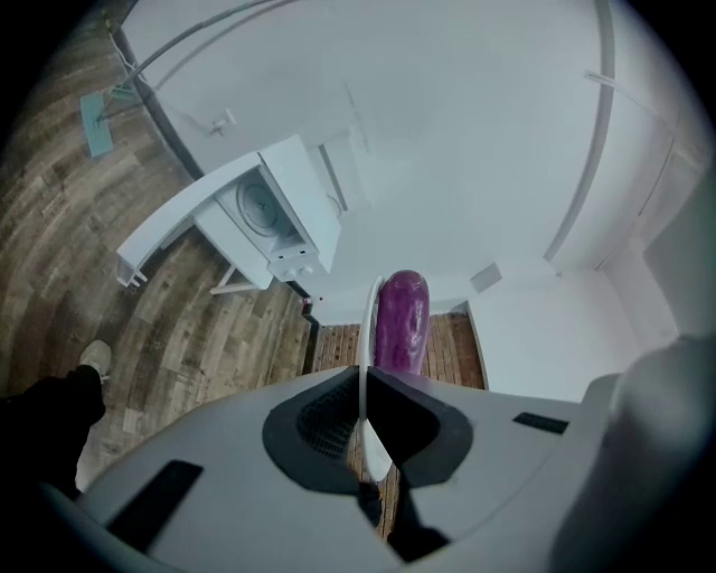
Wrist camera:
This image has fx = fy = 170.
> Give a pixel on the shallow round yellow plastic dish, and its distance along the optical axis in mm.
can't see any shallow round yellow plastic dish
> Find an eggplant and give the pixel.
(402, 320)
